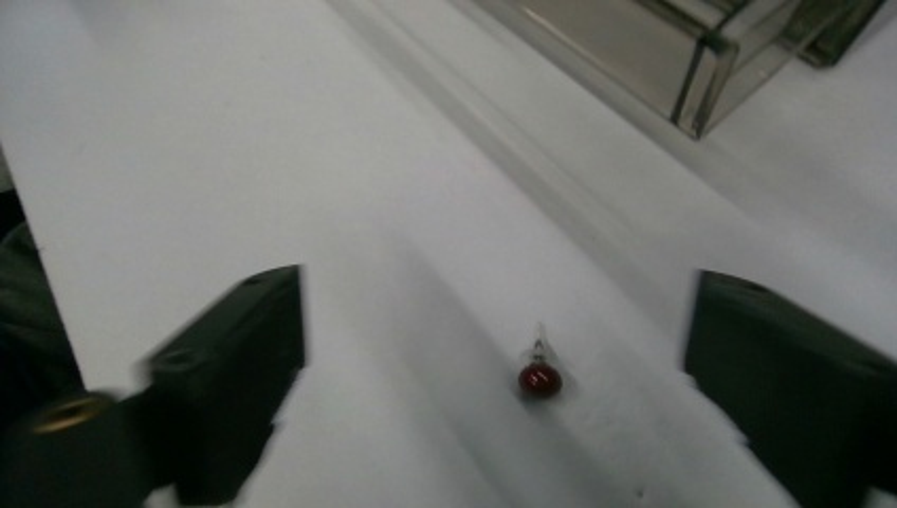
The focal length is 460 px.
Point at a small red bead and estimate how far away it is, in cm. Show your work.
Location: (540, 382)
Edges: (519, 379), (561, 379)
Size in the image = 561 - 519 = 42 px
Physical size ≈ 1.1 cm
Distance from the camera = focal length · physical size / size in the image = 460 · 1.1 / 42 = 12.0 cm
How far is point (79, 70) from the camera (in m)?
0.218
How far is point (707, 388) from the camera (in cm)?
8.4
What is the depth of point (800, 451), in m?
0.065
